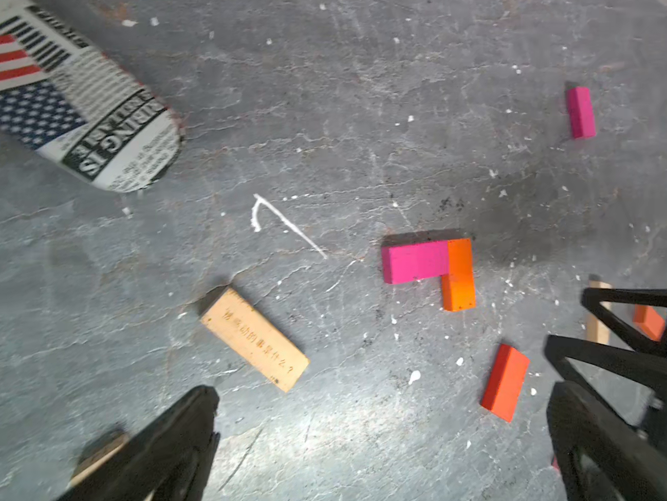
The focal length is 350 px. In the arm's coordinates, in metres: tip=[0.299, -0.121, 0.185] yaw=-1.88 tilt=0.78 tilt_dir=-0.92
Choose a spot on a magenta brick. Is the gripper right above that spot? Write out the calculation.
Magenta brick: pixel (410, 262)
Where the gripper would land: (267, 327)
Offset right in the image ≈ 0.115 m
Offset up in the image ≈ 0.040 m
Image right, in the arm's axes = (cos(yaw), sin(yaw)) = (cos(-1.88), sin(-1.88)) = (-0.304, -0.953)
Image up, in the arm's axes = (-sin(yaw), cos(yaw)) = (0.953, -0.304)
Move = offset right × image right + offset up × image up = 0.115 × (-0.304, -0.953) + 0.040 × (0.953, -0.304) = (0.003, -0.122) m
Goal = tip + move = (0.299, -0.121) + (0.003, -0.122) = (0.302, -0.243) m
Length of the move = √(0.003² + (-0.122)²) = 0.122 m
Lined up (within 0.02 m)? 0.122 ≥ 0.02, so no
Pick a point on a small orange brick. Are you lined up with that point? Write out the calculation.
Small orange brick: pixel (500, 399)
Where the gripper would land: (267, 327)
Offset right in the image ≈ 0.219 m
Offset up in the image ≈ -0.081 m
Image right, in the arm's axes = (cos(yaw), sin(yaw)) = (cos(-1.88), sin(-1.88)) = (-0.304, -0.953)
Image up, in the arm's axes = (-sin(yaw), cos(yaw)) = (0.953, -0.304)
Move = offset right × image right + offset up × image up = 0.219 × (-0.304, -0.953) + (-0.081) × (0.953, -0.304) = (-0.144, -0.184) m
Goal = tip + move = (0.299, -0.121) + (-0.144, -0.184) = (0.155, -0.305) m
Length of the move = √((-0.144)² + (-0.184)²) = 0.234 m
Lined up (within 0.02 m)? 0.234 ≥ 0.02, so no
